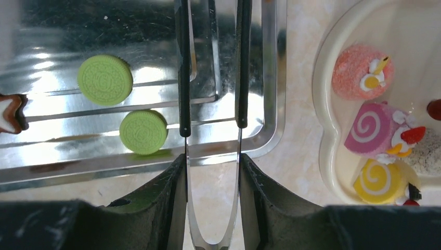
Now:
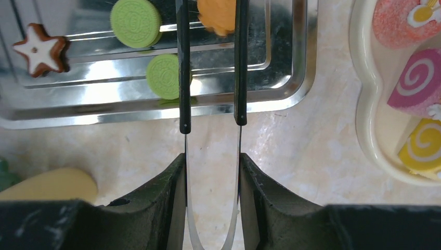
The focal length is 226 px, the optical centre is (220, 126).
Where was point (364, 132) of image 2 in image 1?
[327, 171]
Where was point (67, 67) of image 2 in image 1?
[24, 127]
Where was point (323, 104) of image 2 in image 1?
[291, 148]
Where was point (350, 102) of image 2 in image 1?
[314, 145]
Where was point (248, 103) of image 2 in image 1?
[224, 154]
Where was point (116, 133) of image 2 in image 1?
[87, 188]
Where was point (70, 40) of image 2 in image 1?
[27, 99]
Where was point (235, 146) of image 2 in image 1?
[212, 190]
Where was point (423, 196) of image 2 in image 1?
hidden
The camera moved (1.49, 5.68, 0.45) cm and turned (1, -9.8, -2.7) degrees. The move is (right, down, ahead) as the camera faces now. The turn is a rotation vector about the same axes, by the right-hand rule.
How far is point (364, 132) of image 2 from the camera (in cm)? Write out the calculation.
In image 1: (327, 171)
Lens distortion: small
Corrected for the turn = (327, 171) rotated by (-1, 9.8, 2.7) degrees = (377, 187)
Parallax in y = 187 − 132 = 55 px
Pixels from centre = 187 − 126 = 61 px
Depth = (focal length × move down − pixels from centre × move ahead) ÷ parallax = (226 × 5.68 − 61 × 0.45) ÷ 55 = (1283.68 − 27.45) ÷ 55 = 1256.23 ÷ 55 = 22.8 cm
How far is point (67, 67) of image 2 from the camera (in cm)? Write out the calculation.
In image 1: (24, 127)
Lens distortion: small
Corrected for the turn = (24, 127) rotated by (-1, 9.8, 2.7) degrees = (84, 123)
Parallax in y = 123 − 67 = 56 px
Pixels from centre = 123 − 126 = -3 px
Depth = (focal length × move down − pixels from centre × move ahead) ÷ parallax = (226 × 5.68 − (-3) × 0.45) ÷ 56 = (1283.68 − (-1.35)) ÷ 56 = 1285.03 ÷ 56 = 22.9 cm
